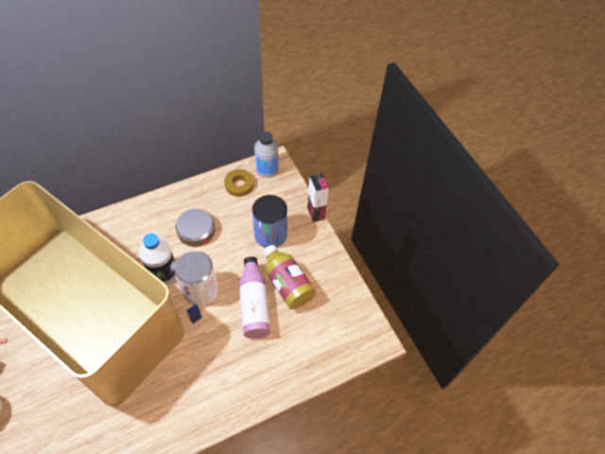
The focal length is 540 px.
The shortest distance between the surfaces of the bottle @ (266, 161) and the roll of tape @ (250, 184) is 20mm.
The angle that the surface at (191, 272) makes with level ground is 0°.
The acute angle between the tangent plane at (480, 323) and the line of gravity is 0°.
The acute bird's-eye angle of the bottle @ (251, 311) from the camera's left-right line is 83°.
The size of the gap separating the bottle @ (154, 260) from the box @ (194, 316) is 95mm.
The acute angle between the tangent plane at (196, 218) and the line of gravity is 90°.
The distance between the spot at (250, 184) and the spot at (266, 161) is 68mm.
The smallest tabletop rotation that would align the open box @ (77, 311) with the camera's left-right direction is 38°.
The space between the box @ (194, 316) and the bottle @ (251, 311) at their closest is 81mm.
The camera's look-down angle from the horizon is 58°.
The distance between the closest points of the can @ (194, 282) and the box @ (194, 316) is 14mm.
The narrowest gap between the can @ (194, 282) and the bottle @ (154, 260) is 25mm.
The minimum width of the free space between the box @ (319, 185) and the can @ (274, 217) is 65mm.
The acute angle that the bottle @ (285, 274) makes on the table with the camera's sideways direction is 58°.
